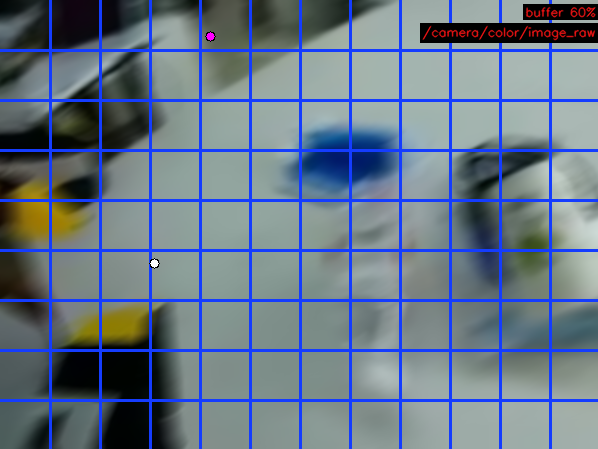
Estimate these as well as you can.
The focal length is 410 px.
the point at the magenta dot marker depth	454 cm
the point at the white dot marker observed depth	39 cm
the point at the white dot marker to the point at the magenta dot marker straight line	481 cm
